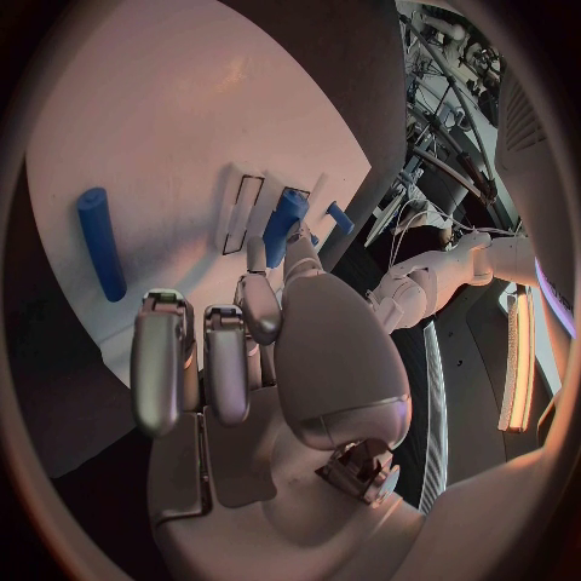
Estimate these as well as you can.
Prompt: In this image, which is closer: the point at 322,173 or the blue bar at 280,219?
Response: blue bar at 280,219

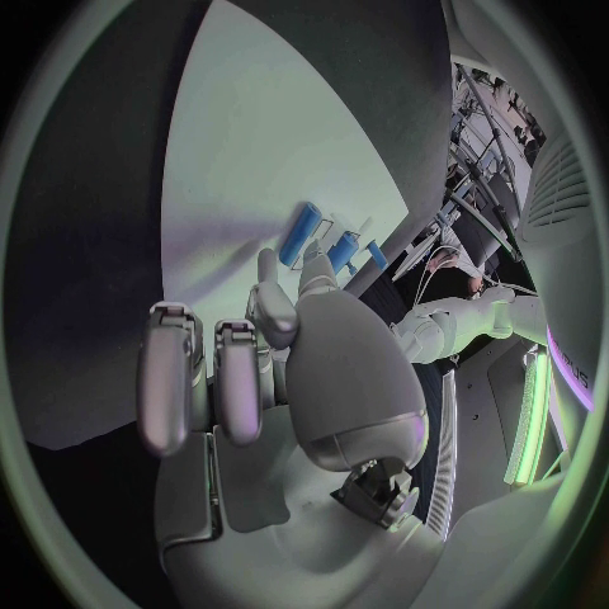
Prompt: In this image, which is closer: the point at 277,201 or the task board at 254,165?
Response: task board at 254,165

